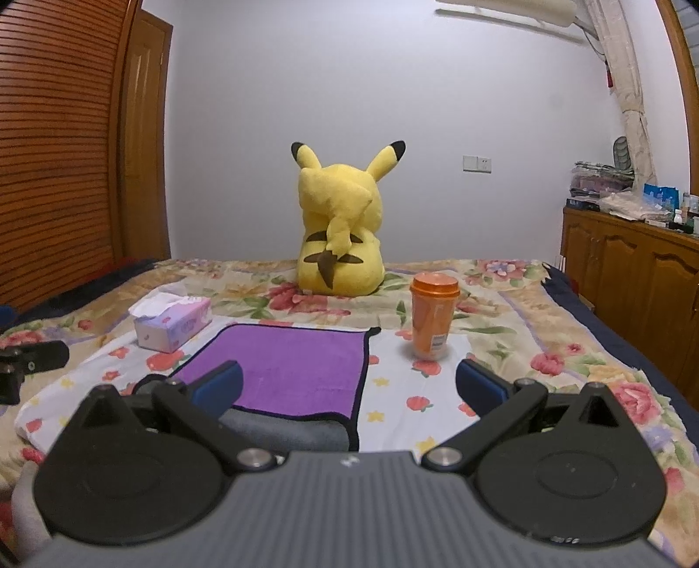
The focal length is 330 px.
- yellow plush toy pixel: 339,231
- farther object (the spot at 255,292 | the spot at 190,318): The spot at 255,292.
- orange cup position in the image: 434,321
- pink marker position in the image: Not found.
